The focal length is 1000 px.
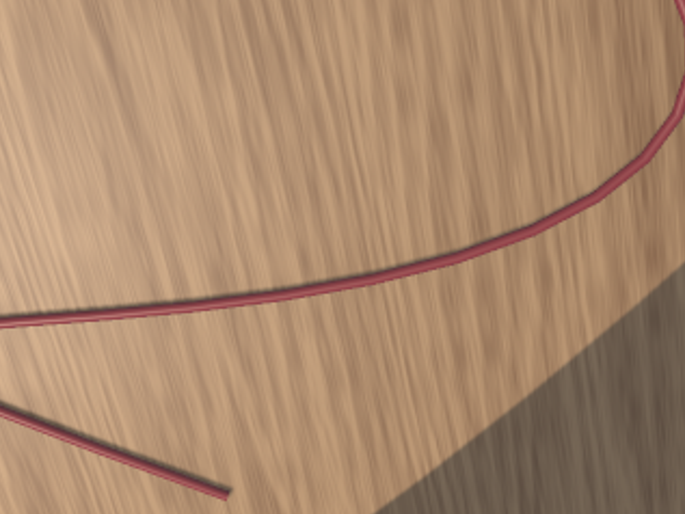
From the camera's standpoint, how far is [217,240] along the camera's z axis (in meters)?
0.312

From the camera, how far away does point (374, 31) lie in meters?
0.294

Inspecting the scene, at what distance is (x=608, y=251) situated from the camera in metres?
0.318

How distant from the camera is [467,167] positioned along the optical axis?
0.308 meters

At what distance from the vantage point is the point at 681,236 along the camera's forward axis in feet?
1.042

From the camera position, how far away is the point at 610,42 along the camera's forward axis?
0.298 m

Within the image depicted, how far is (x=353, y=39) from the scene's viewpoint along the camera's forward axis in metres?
0.294

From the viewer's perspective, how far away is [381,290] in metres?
0.320

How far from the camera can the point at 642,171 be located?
31.0 cm
